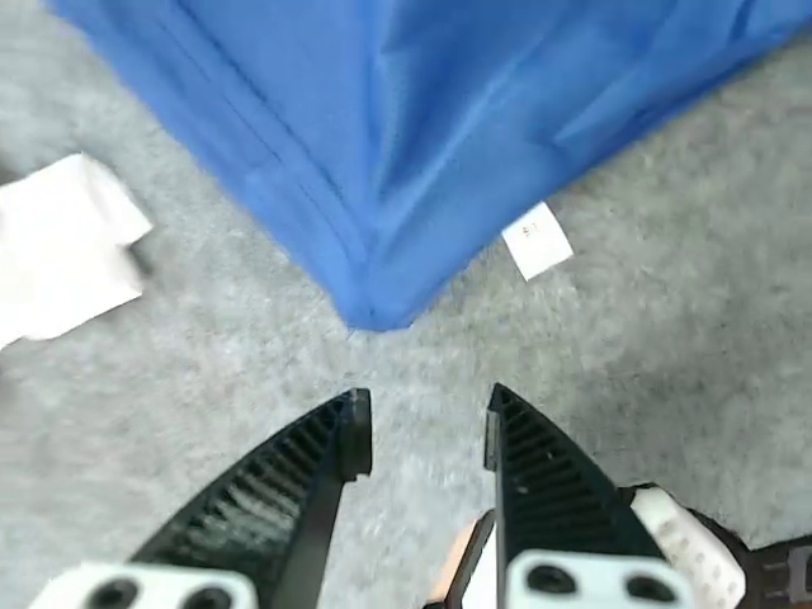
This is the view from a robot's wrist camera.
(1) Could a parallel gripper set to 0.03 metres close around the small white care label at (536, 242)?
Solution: Yes
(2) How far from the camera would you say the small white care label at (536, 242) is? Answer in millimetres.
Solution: Approximately 182 millimetres
